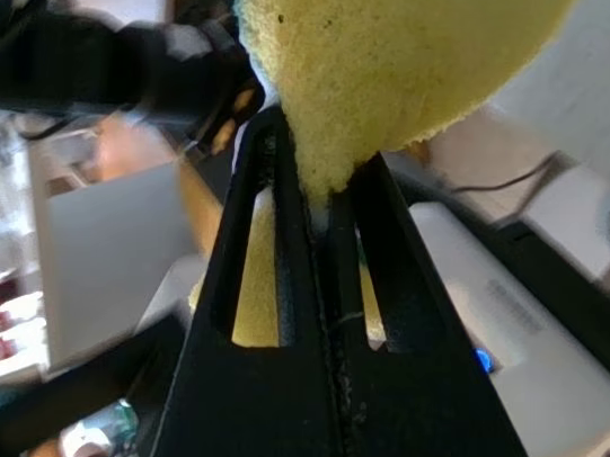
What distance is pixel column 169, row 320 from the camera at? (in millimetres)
Roughly 308 mm.
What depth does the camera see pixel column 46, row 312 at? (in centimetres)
The depth is 168 cm.
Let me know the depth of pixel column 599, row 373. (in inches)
I'd say 17 in.
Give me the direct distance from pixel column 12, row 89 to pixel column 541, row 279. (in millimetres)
roughly 374 mm
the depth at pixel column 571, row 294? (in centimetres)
Its depth is about 50 cm.
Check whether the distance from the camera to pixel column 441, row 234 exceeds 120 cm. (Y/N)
N
